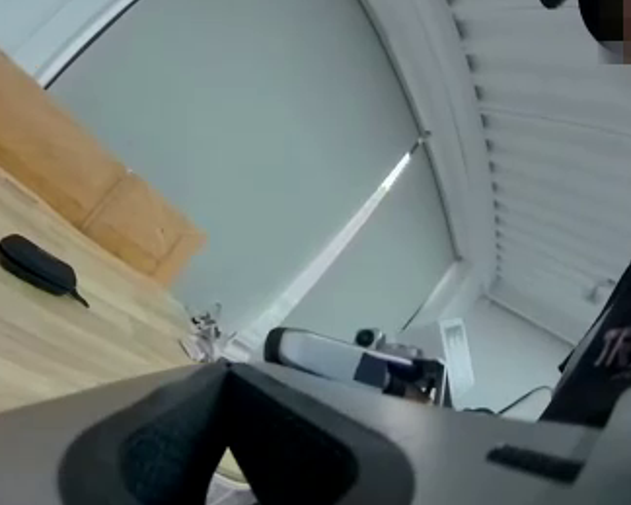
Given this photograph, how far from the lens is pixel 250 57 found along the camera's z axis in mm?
1102

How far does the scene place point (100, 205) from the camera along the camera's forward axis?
0.757m

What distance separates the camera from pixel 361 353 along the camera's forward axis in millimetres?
193

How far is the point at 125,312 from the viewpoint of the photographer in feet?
1.979

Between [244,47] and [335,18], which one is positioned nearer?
[244,47]

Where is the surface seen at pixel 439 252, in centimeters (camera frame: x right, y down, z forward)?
(124.7, 1.2, 302.1)

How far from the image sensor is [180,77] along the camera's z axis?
936mm

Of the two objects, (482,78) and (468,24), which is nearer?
(468,24)

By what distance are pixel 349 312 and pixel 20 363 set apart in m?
2.220

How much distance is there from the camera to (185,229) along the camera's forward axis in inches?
40.20

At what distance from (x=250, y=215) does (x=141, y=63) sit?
84.8 centimetres

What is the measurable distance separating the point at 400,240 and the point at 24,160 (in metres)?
2.428

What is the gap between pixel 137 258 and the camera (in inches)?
36.02

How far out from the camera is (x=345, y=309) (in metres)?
2.286

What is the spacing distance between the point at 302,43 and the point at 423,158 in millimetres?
1373

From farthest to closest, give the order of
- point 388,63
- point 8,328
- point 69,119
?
point 388,63
point 69,119
point 8,328

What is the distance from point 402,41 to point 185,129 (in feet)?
4.782

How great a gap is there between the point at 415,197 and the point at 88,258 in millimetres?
2287

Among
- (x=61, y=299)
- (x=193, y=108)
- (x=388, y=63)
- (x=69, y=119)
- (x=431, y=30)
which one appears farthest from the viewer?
(x=388, y=63)

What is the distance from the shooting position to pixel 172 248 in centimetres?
100.9

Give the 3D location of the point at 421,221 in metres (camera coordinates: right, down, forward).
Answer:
(0.912, -0.253, 2.562)

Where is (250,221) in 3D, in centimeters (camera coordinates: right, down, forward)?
(-31.7, -15.4, 142.0)
